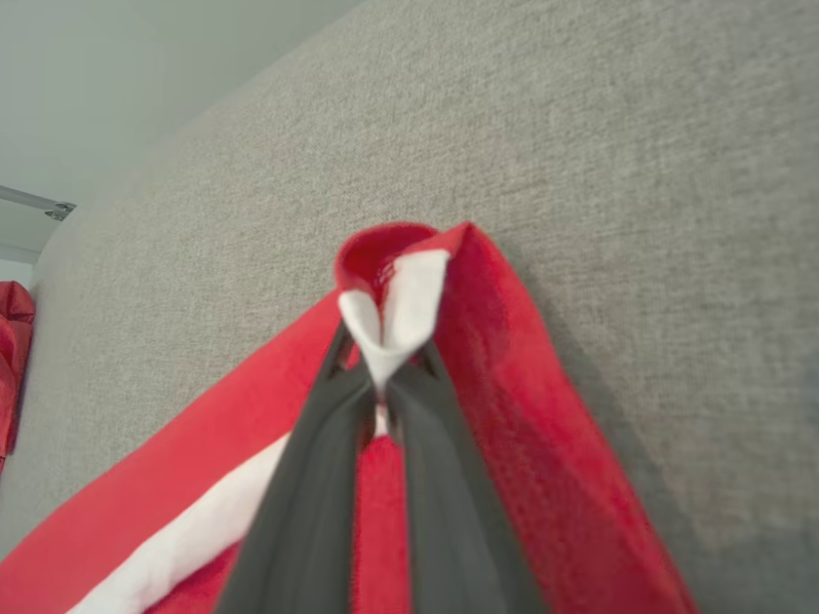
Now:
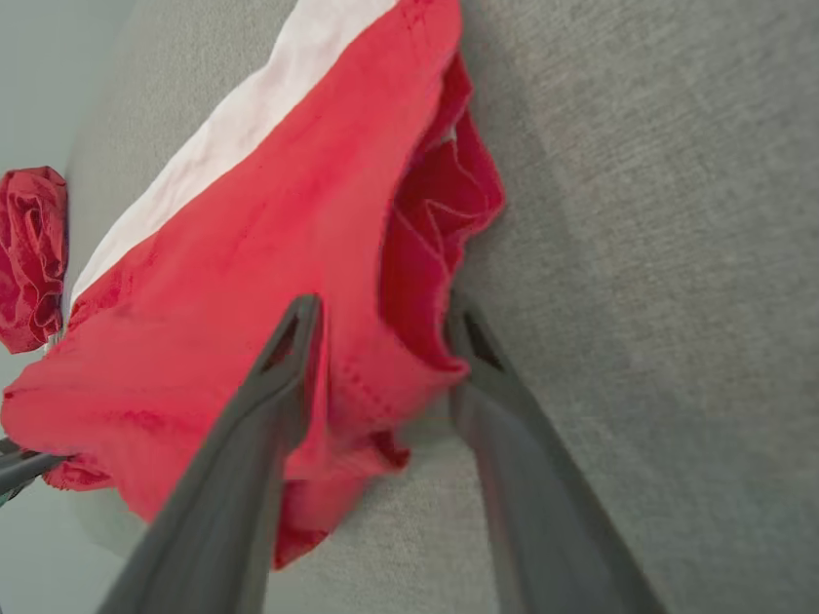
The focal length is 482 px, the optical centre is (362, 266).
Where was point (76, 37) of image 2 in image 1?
[98, 80]
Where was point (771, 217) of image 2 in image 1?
out of view
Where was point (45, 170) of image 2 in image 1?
[9, 287]
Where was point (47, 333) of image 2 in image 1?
out of view
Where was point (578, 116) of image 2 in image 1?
out of view
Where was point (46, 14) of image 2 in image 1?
[67, 52]
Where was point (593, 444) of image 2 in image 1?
out of view
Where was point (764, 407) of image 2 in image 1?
out of view
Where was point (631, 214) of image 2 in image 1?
out of view
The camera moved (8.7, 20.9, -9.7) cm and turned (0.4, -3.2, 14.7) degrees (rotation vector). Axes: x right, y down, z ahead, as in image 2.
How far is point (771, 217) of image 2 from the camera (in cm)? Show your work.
Match in image 1: out of view, so can't triangulate
Depth: about 8.1 cm
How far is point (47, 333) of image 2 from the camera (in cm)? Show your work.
Match in image 1: out of view, so can't triangulate
Depth: about 47.9 cm
